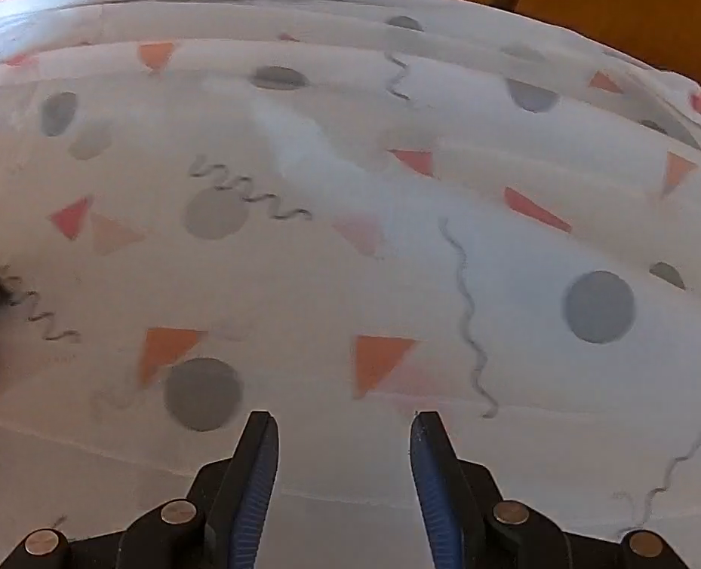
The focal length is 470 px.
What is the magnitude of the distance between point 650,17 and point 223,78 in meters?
0.316

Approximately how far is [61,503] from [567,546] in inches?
6.79

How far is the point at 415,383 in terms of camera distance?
177 millimetres

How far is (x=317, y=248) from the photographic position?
0.205 metres

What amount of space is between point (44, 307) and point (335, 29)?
24.0 centimetres

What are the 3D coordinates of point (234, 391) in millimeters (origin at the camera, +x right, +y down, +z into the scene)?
(-44, 41, 170)

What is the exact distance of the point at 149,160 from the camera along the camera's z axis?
0.735 feet

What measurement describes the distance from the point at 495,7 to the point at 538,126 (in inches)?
5.67

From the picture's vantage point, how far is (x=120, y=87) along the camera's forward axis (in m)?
0.233

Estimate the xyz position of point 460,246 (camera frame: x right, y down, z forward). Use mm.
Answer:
(46, -16, 191)

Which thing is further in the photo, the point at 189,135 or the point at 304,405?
the point at 189,135

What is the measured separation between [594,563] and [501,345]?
0.131 metres

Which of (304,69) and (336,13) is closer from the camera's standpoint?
(304,69)

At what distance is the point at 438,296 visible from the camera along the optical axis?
19.7 cm

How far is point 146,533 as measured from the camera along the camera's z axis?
0.207 feet

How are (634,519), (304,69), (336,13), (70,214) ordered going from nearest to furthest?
(634,519) → (70,214) → (304,69) → (336,13)

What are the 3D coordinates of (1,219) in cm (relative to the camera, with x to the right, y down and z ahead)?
(-19.1, -3.8, 20.1)

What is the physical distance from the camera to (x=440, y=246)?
0.640 ft

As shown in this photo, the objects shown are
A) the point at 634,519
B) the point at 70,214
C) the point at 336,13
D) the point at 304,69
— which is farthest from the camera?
the point at 336,13

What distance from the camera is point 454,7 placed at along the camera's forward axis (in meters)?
0.287

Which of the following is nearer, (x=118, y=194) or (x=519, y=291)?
(x=519, y=291)

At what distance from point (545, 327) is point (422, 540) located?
0.325ft

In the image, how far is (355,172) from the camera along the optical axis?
203 mm
